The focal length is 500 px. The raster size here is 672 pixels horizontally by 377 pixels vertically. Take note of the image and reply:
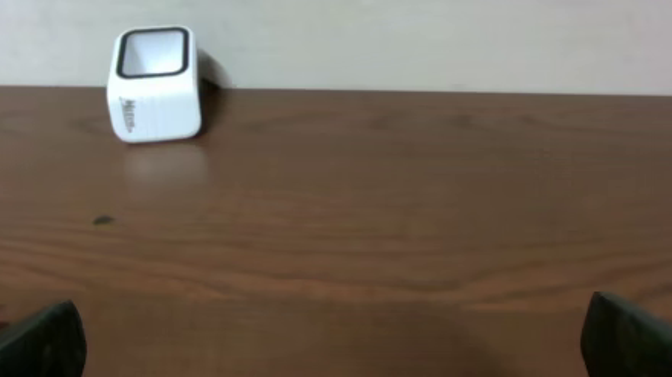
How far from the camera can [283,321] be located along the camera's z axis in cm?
31.3

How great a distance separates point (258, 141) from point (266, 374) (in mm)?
275

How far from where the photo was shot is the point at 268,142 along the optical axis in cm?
50.3

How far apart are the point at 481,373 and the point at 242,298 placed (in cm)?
15.3

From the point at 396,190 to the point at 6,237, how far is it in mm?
314

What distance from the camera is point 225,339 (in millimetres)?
301

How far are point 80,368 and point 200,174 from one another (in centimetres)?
37.1

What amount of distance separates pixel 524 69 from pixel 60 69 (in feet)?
1.897

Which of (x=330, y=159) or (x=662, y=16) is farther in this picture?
(x=662, y=16)

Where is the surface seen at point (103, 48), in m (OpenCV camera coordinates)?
(-0.290, -0.175, 0.600)

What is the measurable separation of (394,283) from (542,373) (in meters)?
0.103

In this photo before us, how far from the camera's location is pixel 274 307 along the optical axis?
1.057 feet

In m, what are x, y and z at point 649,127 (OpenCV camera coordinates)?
(0.329, -0.064, 0.520)

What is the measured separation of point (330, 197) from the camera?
0.422m

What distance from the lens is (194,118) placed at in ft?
1.623

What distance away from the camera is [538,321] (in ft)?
1.022

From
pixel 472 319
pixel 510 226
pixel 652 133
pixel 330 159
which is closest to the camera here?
pixel 472 319

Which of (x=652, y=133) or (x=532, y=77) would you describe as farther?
(x=532, y=77)

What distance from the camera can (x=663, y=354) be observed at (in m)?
0.075

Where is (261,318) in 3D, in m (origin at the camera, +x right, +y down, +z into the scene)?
(-0.047, 0.081, 0.315)

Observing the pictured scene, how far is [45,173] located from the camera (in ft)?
1.497

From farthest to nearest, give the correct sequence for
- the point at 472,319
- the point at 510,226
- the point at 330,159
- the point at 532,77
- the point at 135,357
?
the point at 532,77, the point at 330,159, the point at 510,226, the point at 472,319, the point at 135,357

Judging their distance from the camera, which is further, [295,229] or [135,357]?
[295,229]
